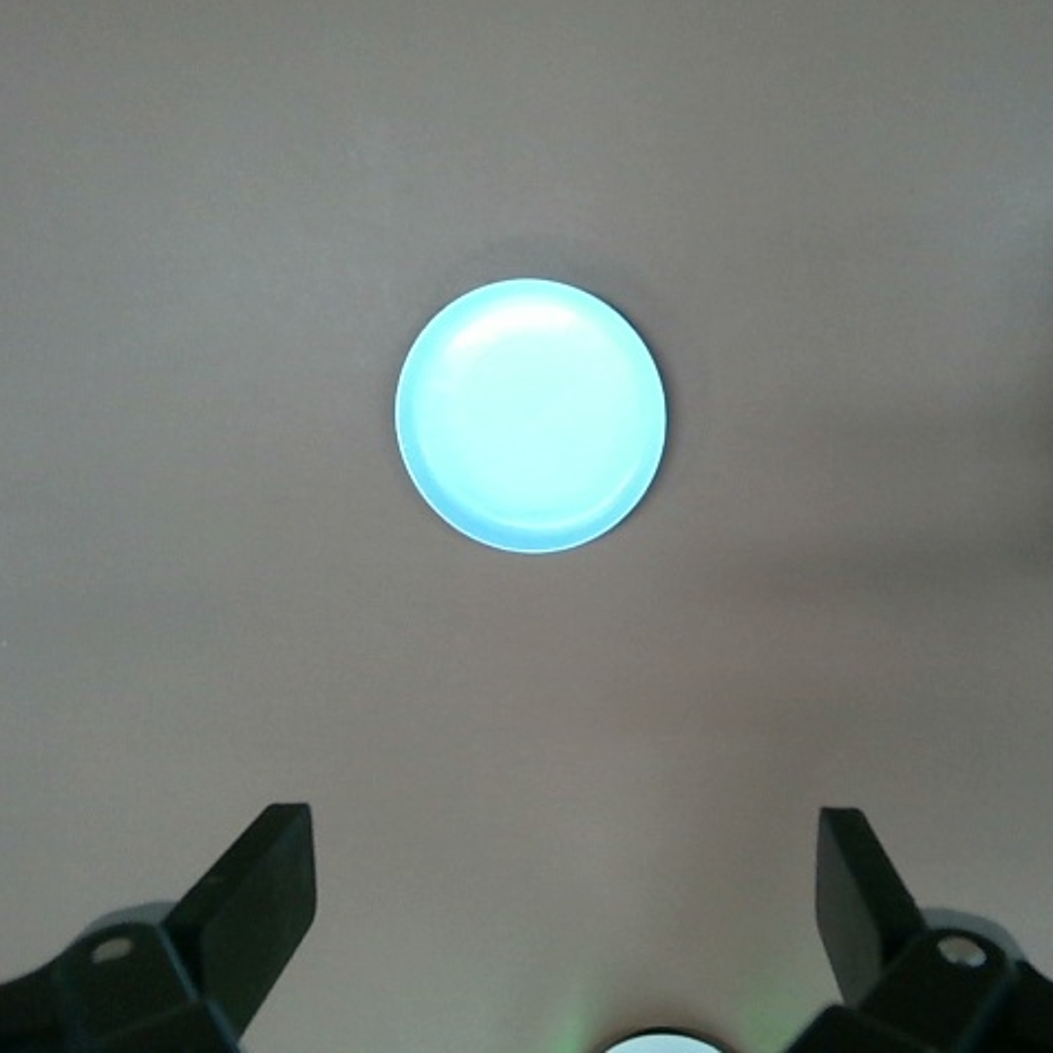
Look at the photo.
teleop here, will the blue plate at x=530, y=418 fit between the pads at 300 mm open? Write 1 for yes and 0 for no. Answer: 1
